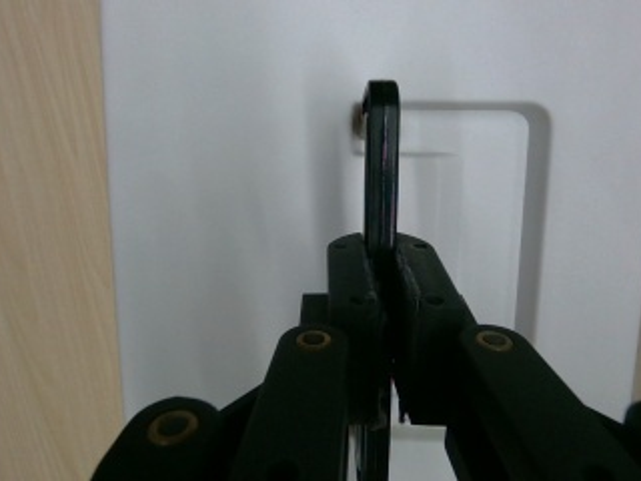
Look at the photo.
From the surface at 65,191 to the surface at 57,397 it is 16.8cm.
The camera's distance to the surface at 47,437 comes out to 36.2cm.
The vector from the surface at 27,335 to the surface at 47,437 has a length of 8.8cm.
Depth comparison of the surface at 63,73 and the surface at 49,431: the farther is the surface at 49,431.
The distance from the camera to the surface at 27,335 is 35.0cm.
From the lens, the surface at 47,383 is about 35.4cm away.
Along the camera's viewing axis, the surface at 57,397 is 35.5cm out.
